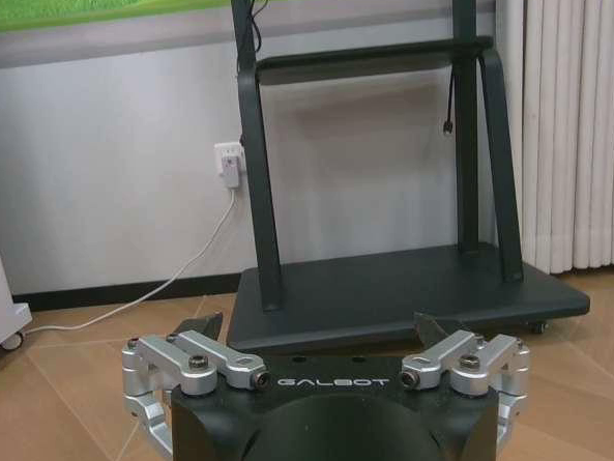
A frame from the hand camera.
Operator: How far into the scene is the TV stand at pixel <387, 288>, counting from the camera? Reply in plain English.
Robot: I'd estimate 91.7 cm.
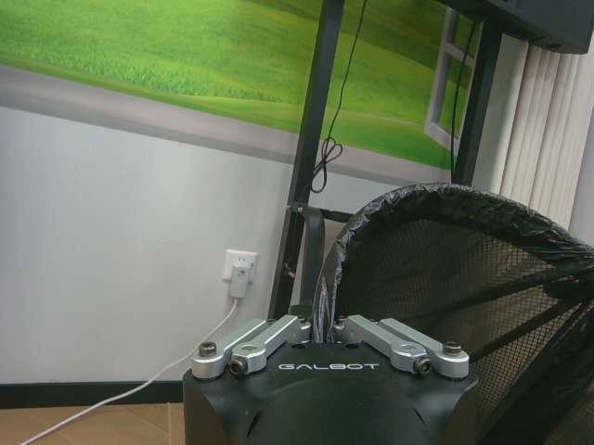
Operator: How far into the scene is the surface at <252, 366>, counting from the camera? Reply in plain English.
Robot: I'd estimate 14.0 cm.
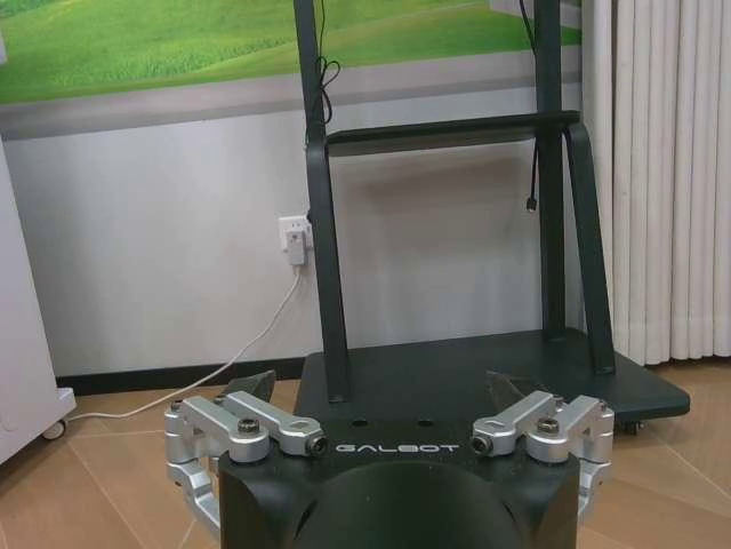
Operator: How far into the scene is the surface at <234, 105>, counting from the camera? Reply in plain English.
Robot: I'd estimate 109.6 cm.
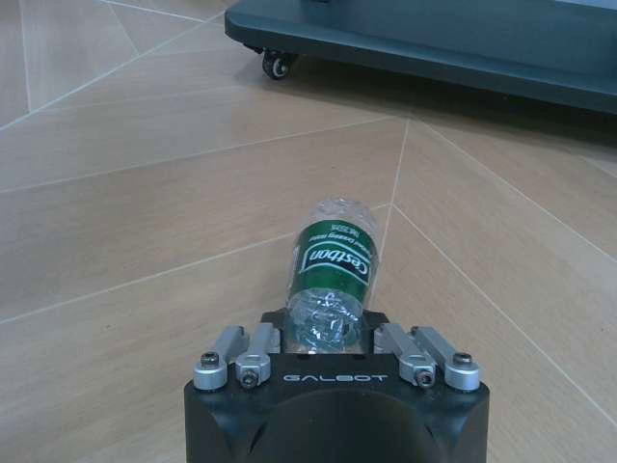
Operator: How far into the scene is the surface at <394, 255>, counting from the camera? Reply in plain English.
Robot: I'd estimate 30.9 cm.
